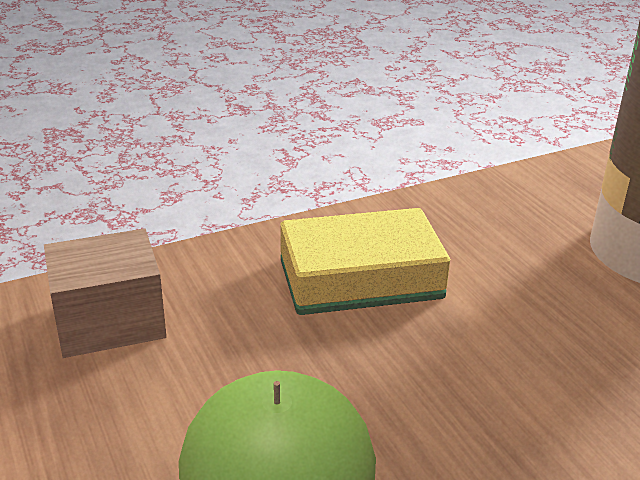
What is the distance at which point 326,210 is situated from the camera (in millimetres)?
609

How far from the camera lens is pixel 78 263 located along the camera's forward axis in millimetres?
474

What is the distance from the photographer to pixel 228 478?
0.328 m

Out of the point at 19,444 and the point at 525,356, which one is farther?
the point at 525,356

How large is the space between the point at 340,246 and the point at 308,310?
0.043 m

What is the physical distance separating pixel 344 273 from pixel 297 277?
27 millimetres

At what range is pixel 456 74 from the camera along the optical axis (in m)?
2.779

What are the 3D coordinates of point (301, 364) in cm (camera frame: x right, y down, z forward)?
(-1.0, 6.8, 47.5)

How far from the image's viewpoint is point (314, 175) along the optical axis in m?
2.215

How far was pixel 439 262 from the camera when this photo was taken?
50.9cm

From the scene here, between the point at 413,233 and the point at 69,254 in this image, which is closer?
the point at 69,254

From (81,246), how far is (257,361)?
0.387 ft

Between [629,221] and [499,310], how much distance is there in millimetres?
99

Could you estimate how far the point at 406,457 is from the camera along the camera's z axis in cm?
42.1

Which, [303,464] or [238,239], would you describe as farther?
[238,239]

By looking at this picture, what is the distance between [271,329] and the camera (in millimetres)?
500

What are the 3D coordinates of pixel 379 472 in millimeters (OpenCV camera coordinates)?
(28, 110, 413)
